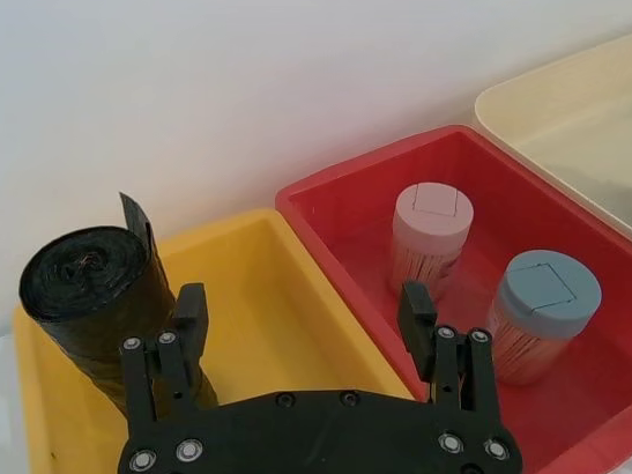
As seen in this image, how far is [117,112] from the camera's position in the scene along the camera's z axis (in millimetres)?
273

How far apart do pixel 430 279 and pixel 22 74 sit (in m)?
0.271

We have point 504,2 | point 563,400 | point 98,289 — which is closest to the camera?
point 98,289

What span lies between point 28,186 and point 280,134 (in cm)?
17.1

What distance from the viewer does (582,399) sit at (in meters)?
0.285

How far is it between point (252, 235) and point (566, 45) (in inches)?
14.24

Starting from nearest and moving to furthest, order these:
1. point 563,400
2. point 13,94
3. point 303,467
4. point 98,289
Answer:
point 303,467 → point 98,289 → point 13,94 → point 563,400

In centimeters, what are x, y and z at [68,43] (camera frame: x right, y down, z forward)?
(-13.2, -10.4, 24.0)

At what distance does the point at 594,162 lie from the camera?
1.461 feet

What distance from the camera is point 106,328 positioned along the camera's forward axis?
15.9cm

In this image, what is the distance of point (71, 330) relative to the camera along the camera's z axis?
0.501ft

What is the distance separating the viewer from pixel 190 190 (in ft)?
1.088

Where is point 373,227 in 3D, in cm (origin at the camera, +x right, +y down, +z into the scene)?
(4.9, -0.8, 39.2)

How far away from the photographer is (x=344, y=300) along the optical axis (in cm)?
26.6

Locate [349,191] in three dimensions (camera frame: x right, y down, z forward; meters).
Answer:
(0.026, -0.035, 0.356)

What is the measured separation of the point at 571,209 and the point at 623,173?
0.177m

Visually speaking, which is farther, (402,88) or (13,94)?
(402,88)

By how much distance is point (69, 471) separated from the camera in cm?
21.8

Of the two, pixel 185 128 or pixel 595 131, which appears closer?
pixel 185 128

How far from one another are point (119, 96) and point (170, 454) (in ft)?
0.754

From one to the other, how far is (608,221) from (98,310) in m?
0.300

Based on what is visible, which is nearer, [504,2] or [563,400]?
[563,400]

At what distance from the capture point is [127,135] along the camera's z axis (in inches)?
11.22
